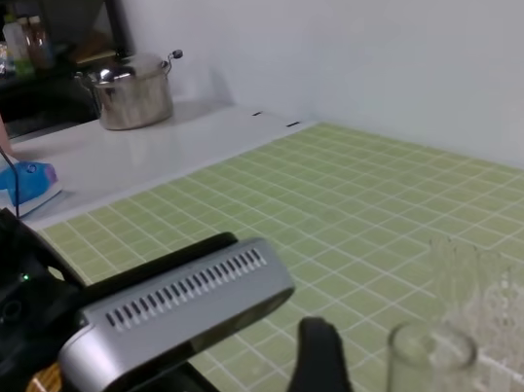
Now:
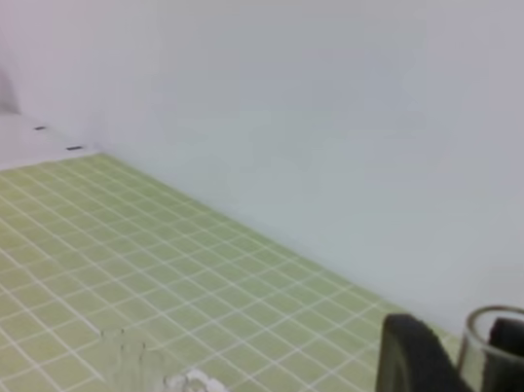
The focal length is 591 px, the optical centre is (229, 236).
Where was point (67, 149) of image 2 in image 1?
[287, 126]
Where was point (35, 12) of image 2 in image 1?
[239, 7]
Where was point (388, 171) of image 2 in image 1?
out of view
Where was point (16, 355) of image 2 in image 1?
[314, 294]
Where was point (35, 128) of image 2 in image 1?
[253, 114]
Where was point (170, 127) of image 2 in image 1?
[390, 80]
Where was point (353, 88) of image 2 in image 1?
out of view
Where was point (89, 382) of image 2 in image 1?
[387, 309]
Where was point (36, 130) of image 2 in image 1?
[255, 116]
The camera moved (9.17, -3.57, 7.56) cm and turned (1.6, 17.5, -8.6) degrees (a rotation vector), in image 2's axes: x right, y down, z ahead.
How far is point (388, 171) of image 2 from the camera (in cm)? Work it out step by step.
Match in image 1: out of view, so can't triangulate
Depth ≈ 74.8 cm
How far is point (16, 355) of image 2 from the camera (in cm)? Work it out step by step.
Match in image 1: (314, 294)
Lens distortion: small
Without the rotation = (314, 294) rotated by (-1.6, -17.5, 8.6) degrees = (122, 310)
Disparity in x = 122 − 16 = 106 px
Pixels from centre = 122 − 229 = -107 px
Depth = (focal length × move right − pixels from centre × move ahead) ÷ disparity = (591 × 9.17 − (-107) × 7.56) ÷ 106 = (5419.47 − (-808.92)) ÷ 106 = 6228.39 ÷ 106 = 58.8 cm
